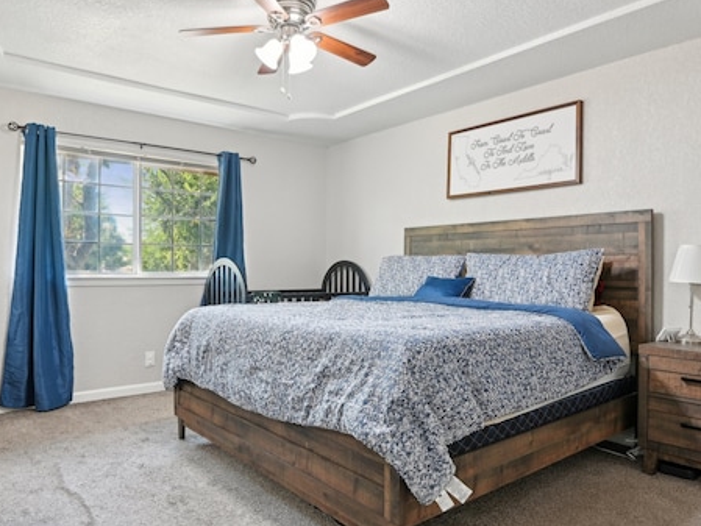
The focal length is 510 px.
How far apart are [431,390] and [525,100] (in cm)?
278

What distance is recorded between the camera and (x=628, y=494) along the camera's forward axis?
2.47m

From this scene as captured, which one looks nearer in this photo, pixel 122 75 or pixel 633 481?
pixel 633 481

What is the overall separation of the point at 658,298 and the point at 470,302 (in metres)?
1.10

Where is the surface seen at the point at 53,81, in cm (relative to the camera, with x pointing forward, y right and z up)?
(362, -212, 129)

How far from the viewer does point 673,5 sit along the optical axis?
260 cm

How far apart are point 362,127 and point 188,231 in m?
1.91

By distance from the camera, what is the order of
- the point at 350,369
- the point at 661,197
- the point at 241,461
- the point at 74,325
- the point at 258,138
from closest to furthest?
the point at 350,369 < the point at 241,461 < the point at 661,197 < the point at 74,325 < the point at 258,138

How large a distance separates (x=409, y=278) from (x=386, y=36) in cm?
178

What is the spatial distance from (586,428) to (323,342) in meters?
1.46

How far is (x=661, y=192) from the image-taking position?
3115 millimetres

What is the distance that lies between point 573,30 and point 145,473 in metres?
3.30

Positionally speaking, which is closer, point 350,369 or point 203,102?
point 350,369

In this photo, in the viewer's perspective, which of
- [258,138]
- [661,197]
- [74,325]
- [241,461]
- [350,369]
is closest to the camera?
[350,369]

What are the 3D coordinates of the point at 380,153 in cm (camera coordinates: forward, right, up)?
(502, 29, 107)

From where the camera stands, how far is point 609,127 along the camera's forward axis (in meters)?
3.35

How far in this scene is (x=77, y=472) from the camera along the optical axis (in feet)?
8.57

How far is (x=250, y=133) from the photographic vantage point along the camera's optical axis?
16.5 ft

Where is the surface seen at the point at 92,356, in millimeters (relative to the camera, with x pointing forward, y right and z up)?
(4097, -2081, -756)

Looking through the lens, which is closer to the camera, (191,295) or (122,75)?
(122,75)

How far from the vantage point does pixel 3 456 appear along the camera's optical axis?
2817 millimetres

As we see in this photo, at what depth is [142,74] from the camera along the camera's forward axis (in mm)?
3557

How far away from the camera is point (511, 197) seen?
3.90 meters
